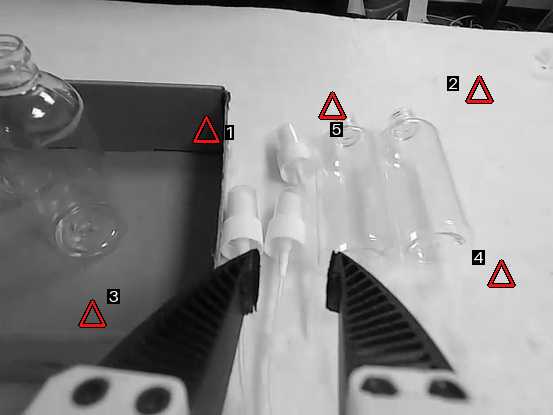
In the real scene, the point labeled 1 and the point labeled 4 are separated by 0.227 meters, point to point.
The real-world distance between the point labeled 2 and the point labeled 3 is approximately 0.390 meters.
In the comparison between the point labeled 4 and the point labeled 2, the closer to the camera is the point labeled 4.
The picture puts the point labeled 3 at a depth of 0.223 meters.
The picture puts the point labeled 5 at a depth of 0.368 meters.
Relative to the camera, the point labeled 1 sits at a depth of 0.290 meters.
